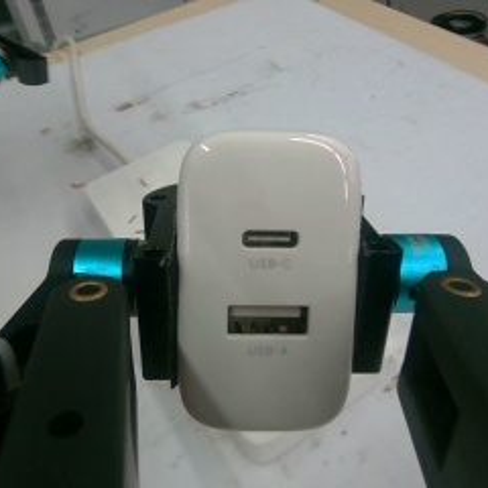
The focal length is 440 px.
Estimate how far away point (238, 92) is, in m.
0.427
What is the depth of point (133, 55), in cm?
50.4
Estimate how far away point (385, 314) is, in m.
0.087
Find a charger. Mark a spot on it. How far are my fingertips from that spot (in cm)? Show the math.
Where the fingertips would meet: at (247, 269), depth ≈ 11.2 cm
Charger: at (269, 188), depth ≈ 8.1 cm
Forward = object depth − fingertip depth = 8.1 − 11.2 = -3.1 cm
Right of the fingertips ≈ 0.2 cm
Down from the fingertips ≈ -1.7 cm
Distance = √(forward² + right² + down²) = √((-3.1)² + 0.2² + (-1.7)²) = 3.5 cm
